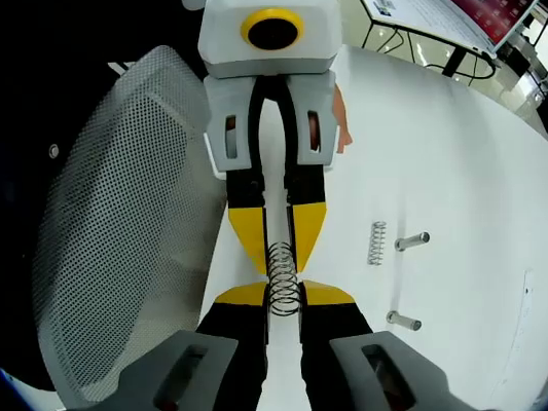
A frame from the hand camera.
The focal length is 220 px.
What distance is the surface at (318, 233) from the camera at? -> It's roughly 0.132 m from the lens.
For this image, is the surface at (391, 249) less than 0.1 m away from the camera? -> no
Can you tell how far the surface at (174, 247) is from the camera? -> The surface at (174, 247) sits about 0.244 m away.
Estimate how far from the lens the surface at (184, 176) is. -> 0.246 m.
Give the depth of the surface at (431, 211) relative to the camera. -> The camera is 0.244 m from the surface at (431, 211).
